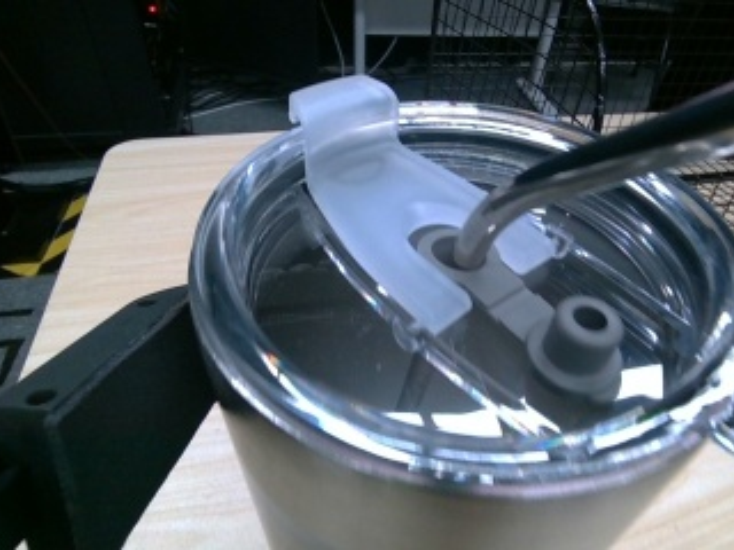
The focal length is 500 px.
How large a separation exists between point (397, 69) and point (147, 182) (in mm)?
2086

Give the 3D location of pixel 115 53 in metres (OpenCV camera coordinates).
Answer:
(-0.751, -0.667, 1.566)

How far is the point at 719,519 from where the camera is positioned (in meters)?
0.219

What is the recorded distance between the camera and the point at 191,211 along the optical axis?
0.399 meters

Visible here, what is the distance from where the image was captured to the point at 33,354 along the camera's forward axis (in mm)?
295

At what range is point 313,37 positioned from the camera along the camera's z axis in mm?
1743

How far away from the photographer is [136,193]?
0.419 m

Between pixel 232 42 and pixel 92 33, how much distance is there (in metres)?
0.546

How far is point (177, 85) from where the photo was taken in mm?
1907

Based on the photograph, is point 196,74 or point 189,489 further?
point 196,74

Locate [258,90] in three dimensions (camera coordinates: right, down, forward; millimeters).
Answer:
(-448, -769, 2120)

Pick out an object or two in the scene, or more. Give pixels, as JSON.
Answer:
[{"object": "grey plug", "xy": [579, 340]}, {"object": "metal straw", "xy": [661, 127]}]

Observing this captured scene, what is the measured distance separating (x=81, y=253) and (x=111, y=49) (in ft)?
4.861

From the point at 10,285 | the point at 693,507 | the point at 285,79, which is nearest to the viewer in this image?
the point at 693,507

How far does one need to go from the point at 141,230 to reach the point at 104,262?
0.039 meters

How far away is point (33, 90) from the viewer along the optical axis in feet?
5.443

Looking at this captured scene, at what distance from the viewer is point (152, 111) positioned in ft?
5.475

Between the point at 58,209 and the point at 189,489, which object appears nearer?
the point at 189,489
